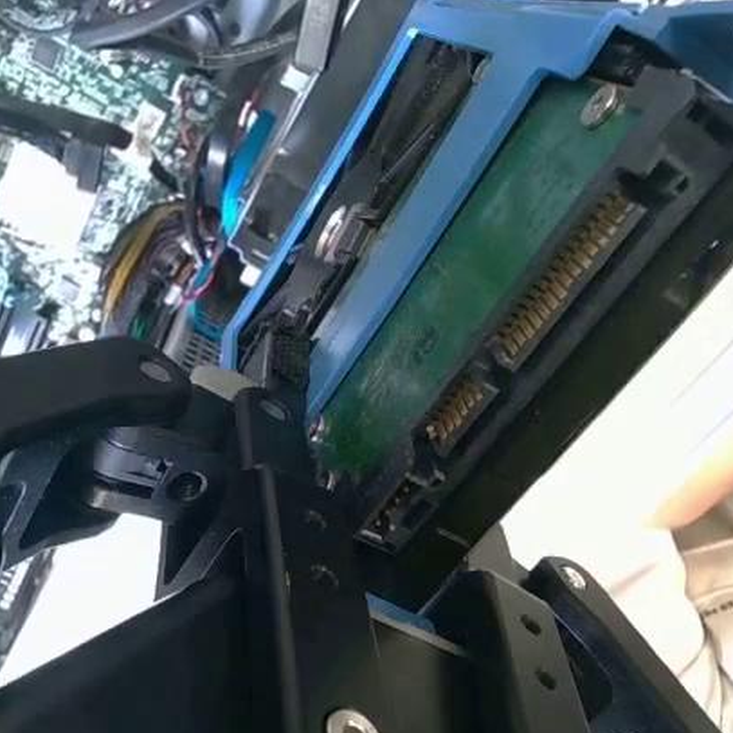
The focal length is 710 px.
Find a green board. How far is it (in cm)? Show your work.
Pixel: (532, 184)
Edge pixels: (335, 470), (579, 118)
Size in the image = sqrt((579 - 335)**2 + (470 - 118)**2) = 428 px
Actual size ~ 6.4 cm
Depth = focal length * actual size / size in the image = 710 * 6.4 / 428 = 10.6 cm
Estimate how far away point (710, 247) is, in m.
0.081
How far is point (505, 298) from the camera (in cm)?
9.6
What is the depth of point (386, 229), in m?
0.140
